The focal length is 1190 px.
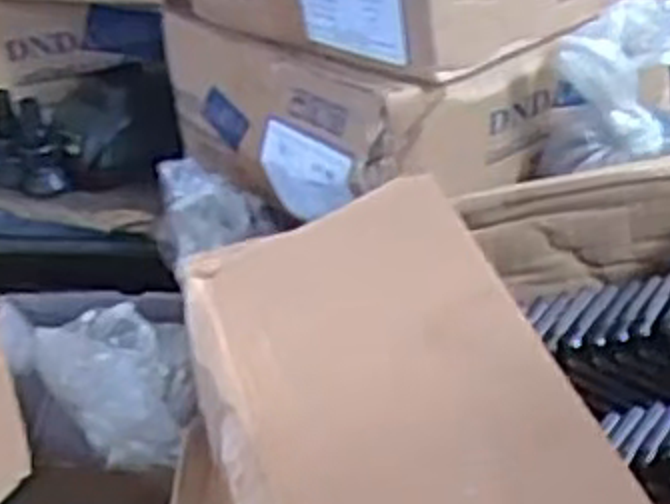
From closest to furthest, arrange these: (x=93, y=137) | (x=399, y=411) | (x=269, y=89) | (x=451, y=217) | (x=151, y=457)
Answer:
(x=399, y=411), (x=451, y=217), (x=151, y=457), (x=269, y=89), (x=93, y=137)

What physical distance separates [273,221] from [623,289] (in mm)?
334

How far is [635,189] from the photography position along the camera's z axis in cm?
65.2

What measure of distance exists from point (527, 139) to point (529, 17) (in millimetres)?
87

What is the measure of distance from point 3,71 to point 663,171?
0.688 m

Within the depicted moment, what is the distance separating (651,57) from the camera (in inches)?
31.56

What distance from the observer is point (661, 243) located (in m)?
0.681

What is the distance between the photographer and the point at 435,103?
78.7 cm

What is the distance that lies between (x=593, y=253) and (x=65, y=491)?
0.399 m

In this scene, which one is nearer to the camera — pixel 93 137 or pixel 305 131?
pixel 305 131

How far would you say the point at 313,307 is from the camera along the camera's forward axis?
1.906ft

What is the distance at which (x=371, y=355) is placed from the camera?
1.813ft

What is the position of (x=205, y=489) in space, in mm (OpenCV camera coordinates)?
(-75, 138, 690)

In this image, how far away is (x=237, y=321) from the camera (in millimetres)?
595

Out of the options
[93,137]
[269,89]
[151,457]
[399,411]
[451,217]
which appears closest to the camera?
[399,411]

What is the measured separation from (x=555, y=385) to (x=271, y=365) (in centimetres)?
13.7

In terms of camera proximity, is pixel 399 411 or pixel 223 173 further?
pixel 223 173

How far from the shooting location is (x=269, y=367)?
0.567 meters

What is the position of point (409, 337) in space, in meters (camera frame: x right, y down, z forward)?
(0.035, 0.040, 0.556)

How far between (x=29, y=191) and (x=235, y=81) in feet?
0.770

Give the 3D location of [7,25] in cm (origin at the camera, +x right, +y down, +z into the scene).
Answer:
(-28.5, -19.7, 107.3)

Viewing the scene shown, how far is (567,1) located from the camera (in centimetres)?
82.0

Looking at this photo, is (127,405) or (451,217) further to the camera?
(127,405)
